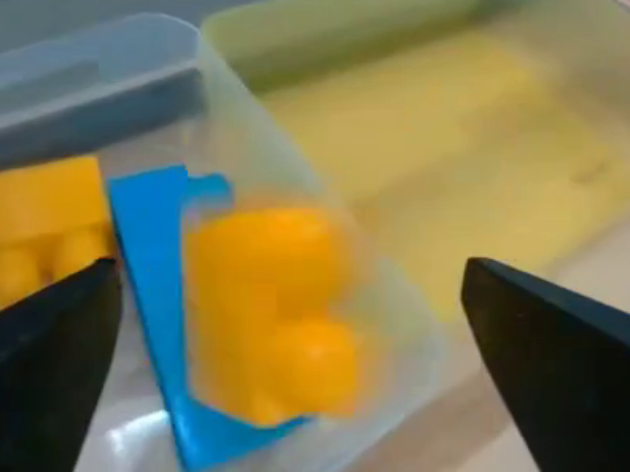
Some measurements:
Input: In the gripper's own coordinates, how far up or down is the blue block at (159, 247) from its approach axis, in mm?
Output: The up/down move of the end effector in its own frame that lines it up with the blue block at (159, 247) is 41 mm down.
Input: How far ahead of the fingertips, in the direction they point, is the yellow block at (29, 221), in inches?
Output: Something like 4.1 in.
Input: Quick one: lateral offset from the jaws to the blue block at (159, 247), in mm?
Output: About 51 mm left.
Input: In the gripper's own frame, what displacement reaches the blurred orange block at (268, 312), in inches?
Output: It's 0.2 in left, 1.6 in down and 2.0 in forward.
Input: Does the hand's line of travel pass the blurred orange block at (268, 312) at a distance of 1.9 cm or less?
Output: No.
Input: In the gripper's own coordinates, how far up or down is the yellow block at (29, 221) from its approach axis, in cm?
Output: The up/down move of the end effector in its own frame that lines it up with the yellow block at (29, 221) is 3.0 cm down.
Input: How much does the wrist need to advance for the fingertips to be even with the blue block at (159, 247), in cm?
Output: 10.2 cm.
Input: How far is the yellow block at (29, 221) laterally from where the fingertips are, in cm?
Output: Close to 10.6 cm left.
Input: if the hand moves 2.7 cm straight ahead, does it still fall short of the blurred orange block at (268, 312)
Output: Yes.
